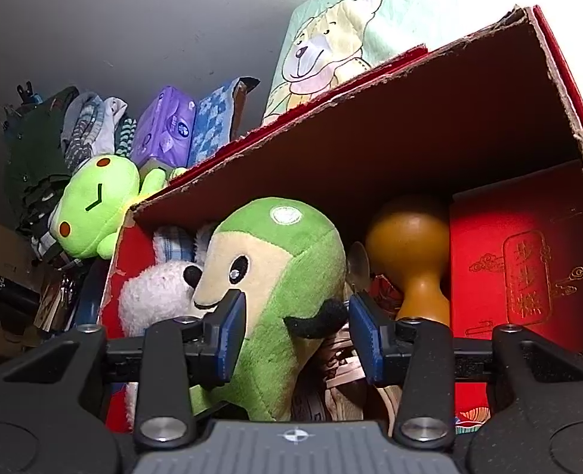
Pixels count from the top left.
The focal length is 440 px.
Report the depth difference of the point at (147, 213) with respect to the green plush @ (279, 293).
About 11.6 cm.
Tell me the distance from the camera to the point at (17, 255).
106.0 cm.
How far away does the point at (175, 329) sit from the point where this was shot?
About 9.7 cm.
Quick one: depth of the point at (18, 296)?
88.4 cm.
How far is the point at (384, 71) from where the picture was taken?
The depth is 18.6 cm.
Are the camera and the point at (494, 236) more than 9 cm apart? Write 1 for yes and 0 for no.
1
